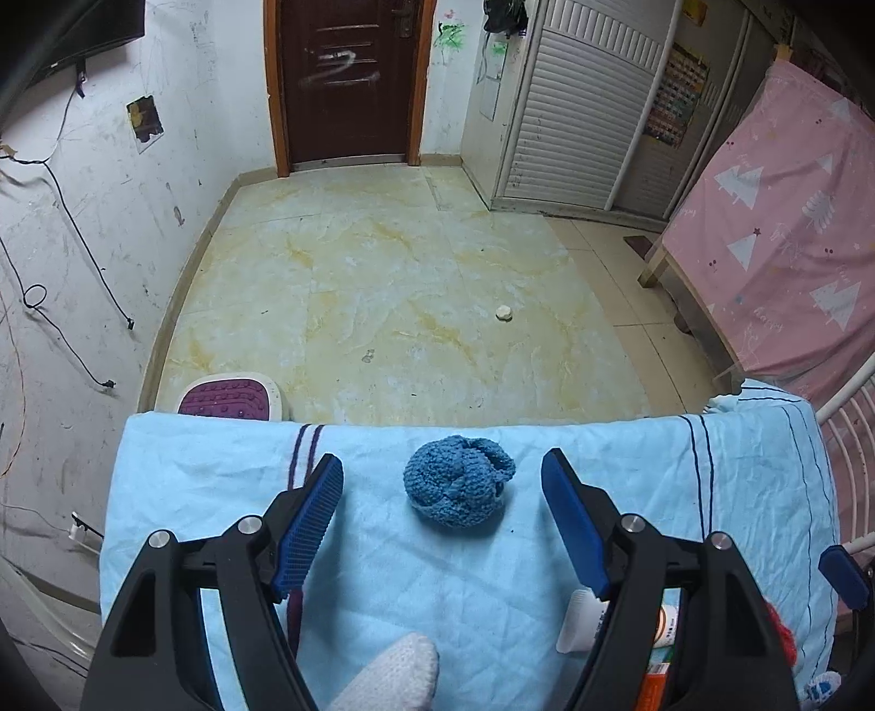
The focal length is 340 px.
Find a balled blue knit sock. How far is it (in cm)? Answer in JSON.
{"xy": [458, 481], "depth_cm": 11.3}
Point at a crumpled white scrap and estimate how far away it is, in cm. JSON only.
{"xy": [504, 313], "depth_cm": 122.9}
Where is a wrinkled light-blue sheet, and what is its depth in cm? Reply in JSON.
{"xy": [229, 492], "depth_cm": 11.6}
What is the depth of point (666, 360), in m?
1.23
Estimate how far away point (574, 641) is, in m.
0.09
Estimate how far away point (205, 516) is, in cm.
10.8
